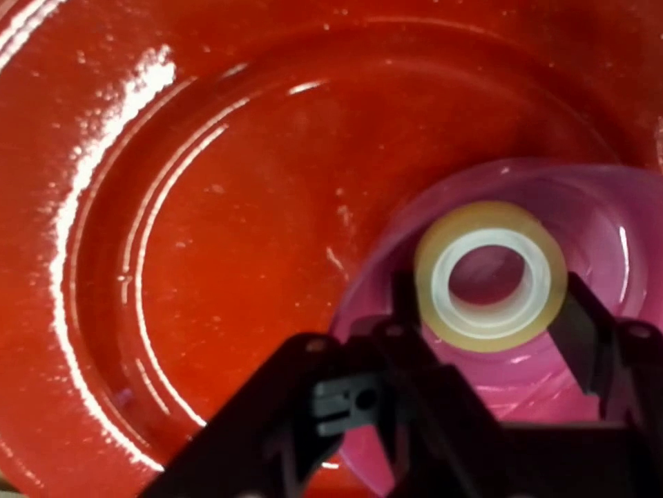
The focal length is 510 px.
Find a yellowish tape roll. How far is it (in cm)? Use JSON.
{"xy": [481, 327], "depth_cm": 15.9}
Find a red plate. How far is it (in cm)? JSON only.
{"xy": [199, 140], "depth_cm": 14.2}
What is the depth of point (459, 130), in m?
0.150
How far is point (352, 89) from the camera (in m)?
0.141
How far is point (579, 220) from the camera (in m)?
0.165
